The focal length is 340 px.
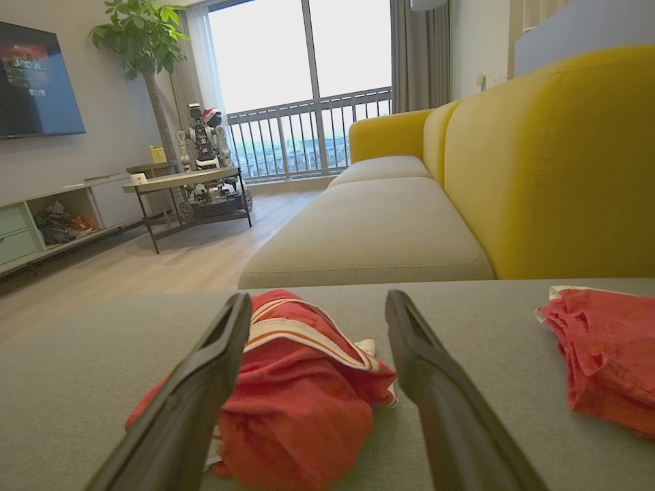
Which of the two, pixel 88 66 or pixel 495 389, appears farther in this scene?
pixel 88 66

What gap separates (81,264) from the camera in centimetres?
218.0

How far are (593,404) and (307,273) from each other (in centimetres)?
54.6

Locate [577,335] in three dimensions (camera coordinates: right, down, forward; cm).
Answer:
(19.0, 6.8, 25.4)

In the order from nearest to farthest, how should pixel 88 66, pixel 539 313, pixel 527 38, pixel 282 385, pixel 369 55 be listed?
pixel 282 385, pixel 539 313, pixel 527 38, pixel 88 66, pixel 369 55

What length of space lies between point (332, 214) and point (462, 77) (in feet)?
7.871

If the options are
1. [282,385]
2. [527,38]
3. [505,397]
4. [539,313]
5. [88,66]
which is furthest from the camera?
[88,66]

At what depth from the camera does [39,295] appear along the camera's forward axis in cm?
172.1

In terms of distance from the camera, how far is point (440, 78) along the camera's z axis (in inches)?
136.09

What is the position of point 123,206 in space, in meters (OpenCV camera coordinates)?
(-1.633, -0.314, 2.627)

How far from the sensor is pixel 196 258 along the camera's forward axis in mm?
2008

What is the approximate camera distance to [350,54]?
3.773 m

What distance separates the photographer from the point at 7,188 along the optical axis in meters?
2.059

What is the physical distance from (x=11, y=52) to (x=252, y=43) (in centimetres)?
239.0

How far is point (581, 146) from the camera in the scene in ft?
1.722

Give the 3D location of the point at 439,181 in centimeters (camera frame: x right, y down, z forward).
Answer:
(54.0, -31.1, 168.5)

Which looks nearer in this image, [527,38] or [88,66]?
[527,38]

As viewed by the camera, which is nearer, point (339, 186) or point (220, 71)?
point (339, 186)

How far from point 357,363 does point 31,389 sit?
1.293ft

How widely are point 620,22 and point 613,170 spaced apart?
518 millimetres

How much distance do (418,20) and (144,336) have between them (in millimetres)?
3883

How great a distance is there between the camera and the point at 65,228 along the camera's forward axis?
228.3 cm
